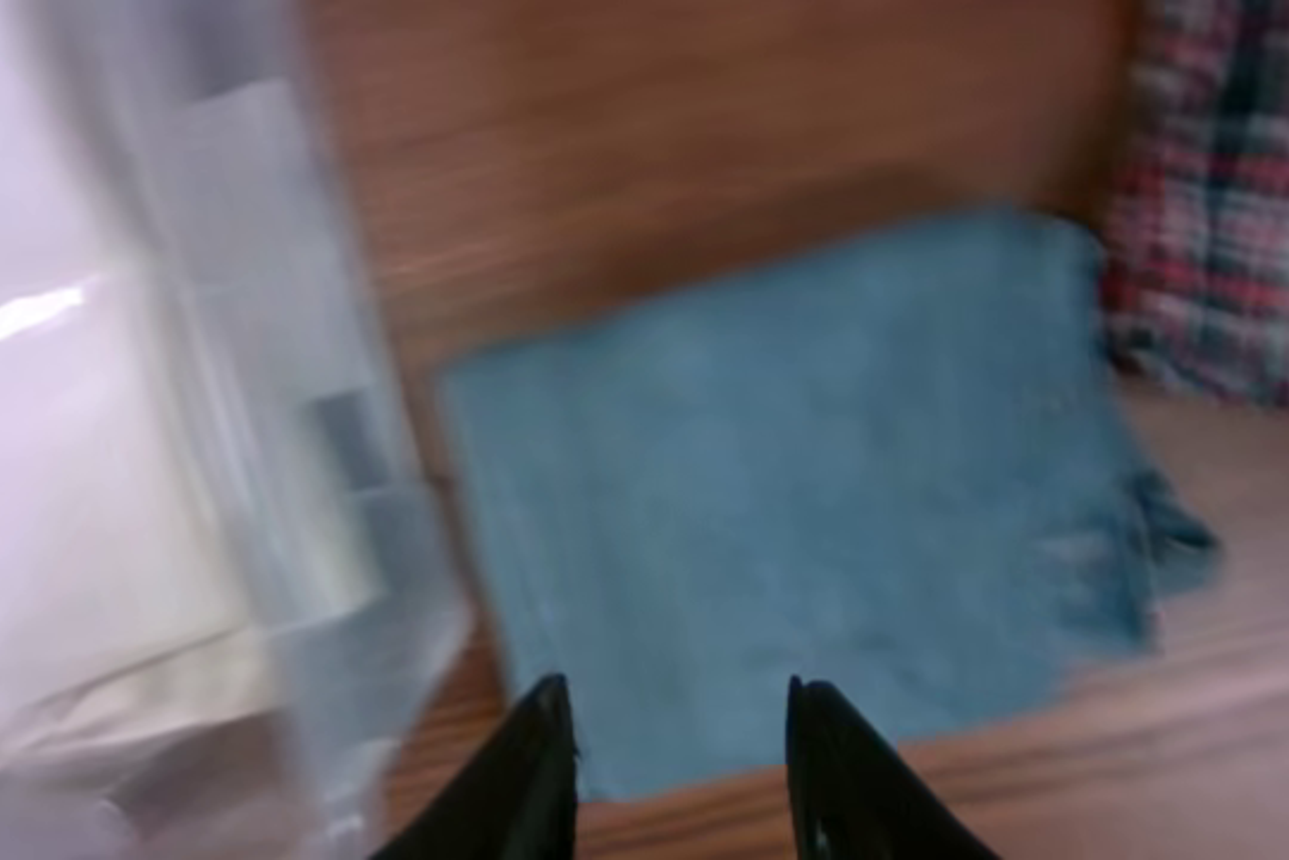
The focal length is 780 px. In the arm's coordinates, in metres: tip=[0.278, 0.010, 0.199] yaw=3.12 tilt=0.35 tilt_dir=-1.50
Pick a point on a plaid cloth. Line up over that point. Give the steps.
Plaid cloth: pixel (1287, 285)
Spot straight below the gripper: (718, 489)
Error right in the picture: about 0.190 m
Error up in the picture: about 0.070 m
Picture right, in the arm's axes = (cos(yaw), sin(yaw)) = (cos(3.12), sin(3.12)) = (-1.000, 0.022)
Picture up, in the arm's axes = (-sin(yaw), cos(yaw)) = (-0.022, -1.000)
Move = error right * picture right + error up * picture up = 0.190 * (-1.000, 0.022) + 0.070 * (-0.022, -1.000) = (-0.192, -0.066) m
Target = tip + move = (0.278, 0.010) + (-0.192, -0.066) = (0.086, -0.056) m
Length of the move = sqrt((-0.192)^2 + (-0.066)^2) = 0.203 m
Lined up before the move (within 0.02 m)? 0.203 >= 0.02, so no
